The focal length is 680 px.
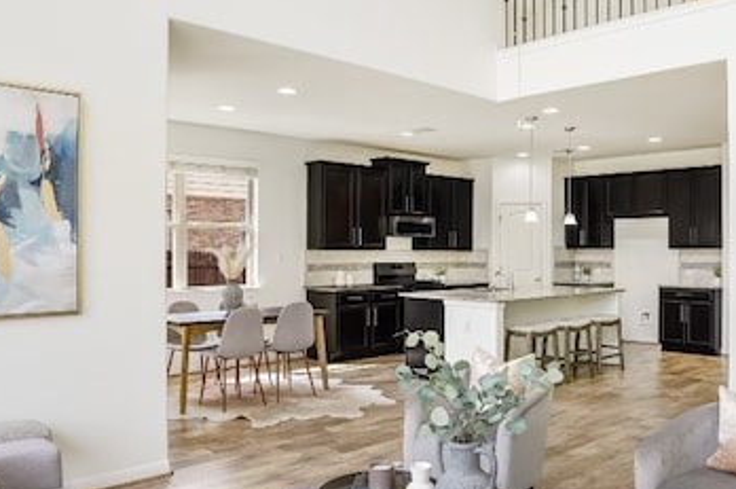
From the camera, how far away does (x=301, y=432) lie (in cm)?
507

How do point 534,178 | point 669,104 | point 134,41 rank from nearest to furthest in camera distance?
1. point 134,41
2. point 669,104
3. point 534,178

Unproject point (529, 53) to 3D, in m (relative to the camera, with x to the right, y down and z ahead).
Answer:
(1.41, -1.64, 5.69)

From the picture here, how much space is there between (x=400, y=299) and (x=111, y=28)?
562cm

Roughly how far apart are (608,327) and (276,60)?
17.1ft

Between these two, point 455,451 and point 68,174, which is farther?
point 68,174

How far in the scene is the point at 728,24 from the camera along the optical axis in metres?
4.39

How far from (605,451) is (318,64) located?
3377 mm

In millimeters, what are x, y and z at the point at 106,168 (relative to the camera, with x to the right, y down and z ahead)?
(-1433, -426, 3961)

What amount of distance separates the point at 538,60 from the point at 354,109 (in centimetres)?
181

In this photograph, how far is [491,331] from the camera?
630 centimetres

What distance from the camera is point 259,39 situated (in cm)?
446

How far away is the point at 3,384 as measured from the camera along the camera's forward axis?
3.65 metres

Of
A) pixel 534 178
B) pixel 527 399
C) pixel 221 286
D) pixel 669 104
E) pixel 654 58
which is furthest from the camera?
pixel 534 178

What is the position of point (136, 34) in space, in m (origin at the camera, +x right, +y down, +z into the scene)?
(-1.29, -1.19, 4.01)

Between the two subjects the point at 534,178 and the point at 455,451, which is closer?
the point at 455,451

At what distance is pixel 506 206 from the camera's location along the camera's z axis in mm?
9698

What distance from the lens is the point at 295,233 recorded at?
8.51 metres

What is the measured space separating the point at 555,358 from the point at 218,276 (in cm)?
390

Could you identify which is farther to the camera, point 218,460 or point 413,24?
point 413,24

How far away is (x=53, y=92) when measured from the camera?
3.75 meters

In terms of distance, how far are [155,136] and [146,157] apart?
0.44 ft

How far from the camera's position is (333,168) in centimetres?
847
